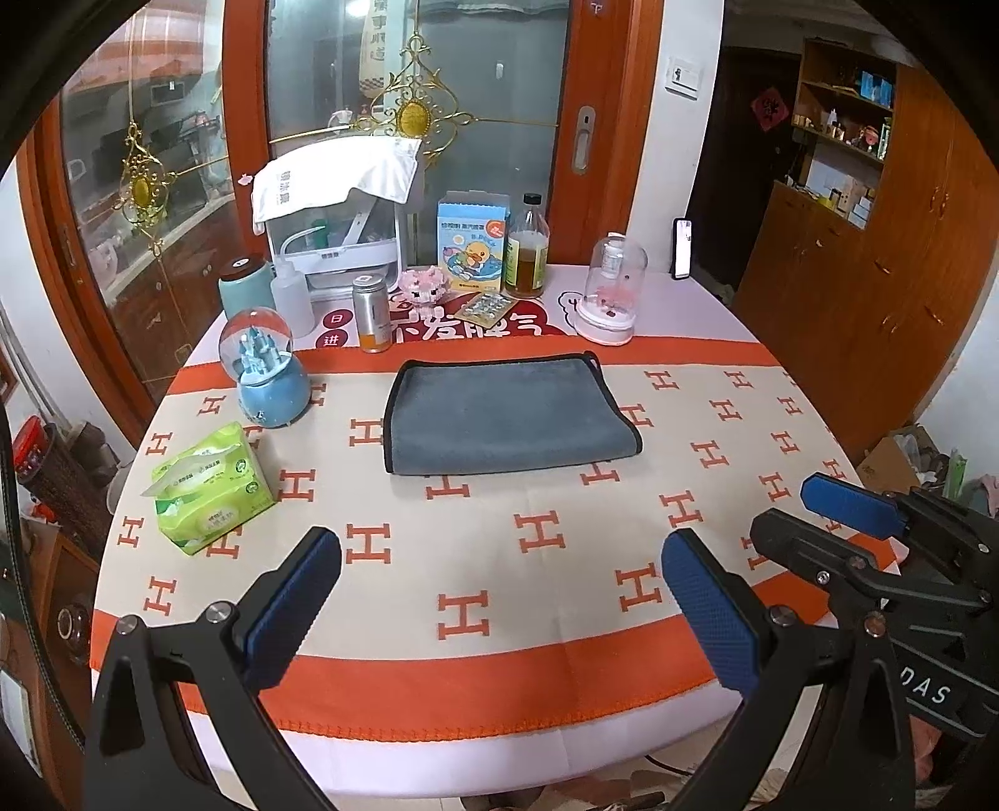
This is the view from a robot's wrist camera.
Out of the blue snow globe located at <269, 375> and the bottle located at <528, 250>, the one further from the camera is the bottle.
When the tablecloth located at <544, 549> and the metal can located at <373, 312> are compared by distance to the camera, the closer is the tablecloth.
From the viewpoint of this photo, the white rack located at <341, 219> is 56.3 cm away.
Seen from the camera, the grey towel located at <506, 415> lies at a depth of 47.4 cm.
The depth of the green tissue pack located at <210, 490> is 30.7 cm.
